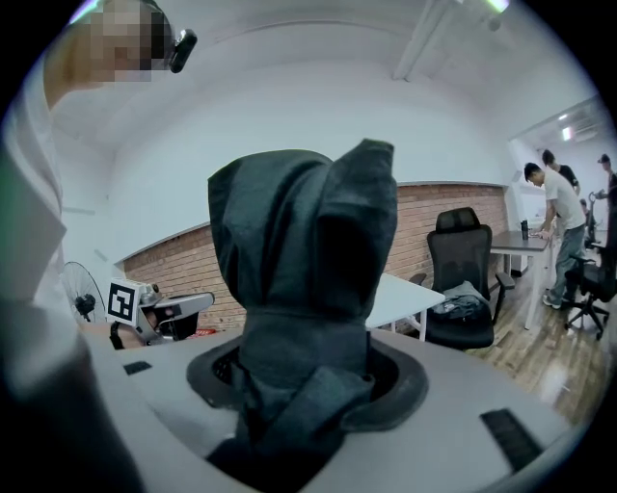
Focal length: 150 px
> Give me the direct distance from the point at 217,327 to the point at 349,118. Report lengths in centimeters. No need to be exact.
211 cm.
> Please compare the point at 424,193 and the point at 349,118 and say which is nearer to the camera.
The point at 349,118.
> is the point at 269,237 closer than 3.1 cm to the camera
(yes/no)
No.
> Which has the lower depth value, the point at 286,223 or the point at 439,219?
The point at 286,223.
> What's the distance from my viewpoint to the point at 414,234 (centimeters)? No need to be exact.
108 cm.
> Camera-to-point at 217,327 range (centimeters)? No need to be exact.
110 cm.
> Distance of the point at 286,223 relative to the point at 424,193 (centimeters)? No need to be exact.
155 cm.
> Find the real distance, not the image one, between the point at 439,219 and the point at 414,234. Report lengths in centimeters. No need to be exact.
24 cm.
